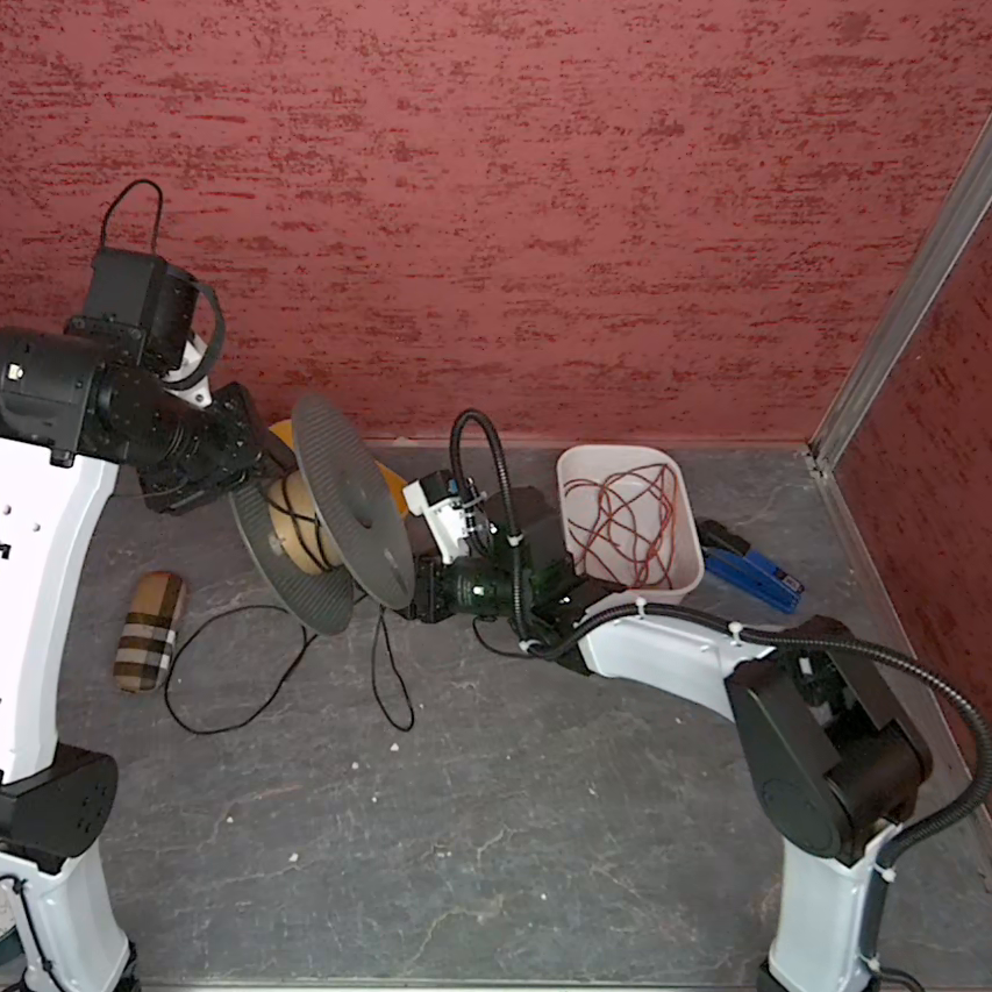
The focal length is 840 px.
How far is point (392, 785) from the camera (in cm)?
91.5
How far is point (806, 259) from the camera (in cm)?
103.5
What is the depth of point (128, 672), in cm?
96.6
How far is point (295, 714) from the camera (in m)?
0.971
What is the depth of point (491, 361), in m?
1.150
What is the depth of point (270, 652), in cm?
102.2
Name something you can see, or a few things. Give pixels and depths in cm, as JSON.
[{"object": "red cable", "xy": [639, 501], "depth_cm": 116.4}, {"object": "blue stapler", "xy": [748, 570], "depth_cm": 106.1}, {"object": "plaid fabric glasses case", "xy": [156, 602], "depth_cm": 101.8}]
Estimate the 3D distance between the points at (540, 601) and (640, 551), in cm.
40.9
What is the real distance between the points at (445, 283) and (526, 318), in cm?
11.8
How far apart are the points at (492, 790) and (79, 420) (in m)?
0.646
